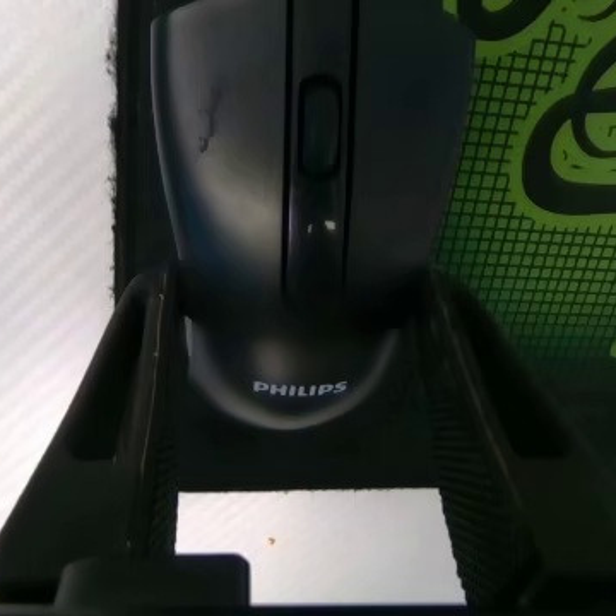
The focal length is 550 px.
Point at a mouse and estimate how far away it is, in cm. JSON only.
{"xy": [313, 88], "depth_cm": 9.2}
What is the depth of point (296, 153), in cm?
9.7
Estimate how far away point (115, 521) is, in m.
0.070
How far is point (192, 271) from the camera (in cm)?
11.4
